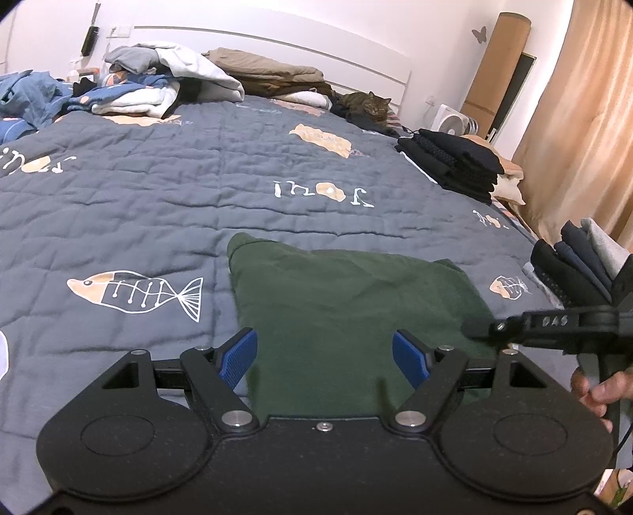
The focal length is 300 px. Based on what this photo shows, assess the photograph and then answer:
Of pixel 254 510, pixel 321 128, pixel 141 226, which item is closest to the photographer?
pixel 254 510

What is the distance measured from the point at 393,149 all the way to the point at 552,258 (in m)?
0.760

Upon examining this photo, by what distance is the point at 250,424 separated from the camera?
58 mm

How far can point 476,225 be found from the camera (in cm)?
65.6

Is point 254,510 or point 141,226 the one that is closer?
point 254,510

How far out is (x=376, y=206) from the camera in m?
0.542

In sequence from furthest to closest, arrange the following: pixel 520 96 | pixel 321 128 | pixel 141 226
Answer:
pixel 520 96 → pixel 321 128 → pixel 141 226

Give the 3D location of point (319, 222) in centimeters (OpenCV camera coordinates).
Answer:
(-0.8, -5.7, 43.2)

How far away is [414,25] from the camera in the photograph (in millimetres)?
1426

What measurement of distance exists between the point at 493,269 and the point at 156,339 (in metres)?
0.545

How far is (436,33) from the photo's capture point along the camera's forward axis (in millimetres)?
1489

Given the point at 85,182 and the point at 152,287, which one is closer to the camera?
the point at 152,287

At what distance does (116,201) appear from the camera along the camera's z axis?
0.306m

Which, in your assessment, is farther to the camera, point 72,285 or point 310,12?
point 310,12

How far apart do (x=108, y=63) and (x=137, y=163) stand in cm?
70.2

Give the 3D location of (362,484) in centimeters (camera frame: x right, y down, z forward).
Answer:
(0.7, 4.0, 4.2)

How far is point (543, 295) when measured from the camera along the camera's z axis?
0.488 metres

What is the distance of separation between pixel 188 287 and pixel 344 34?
177.5 cm

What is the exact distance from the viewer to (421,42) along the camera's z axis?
1514 mm

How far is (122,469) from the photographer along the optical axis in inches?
1.43

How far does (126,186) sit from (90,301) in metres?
0.213

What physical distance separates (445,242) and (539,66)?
1879mm

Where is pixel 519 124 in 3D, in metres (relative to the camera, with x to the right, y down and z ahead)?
(1.291, -0.907, 1.488)
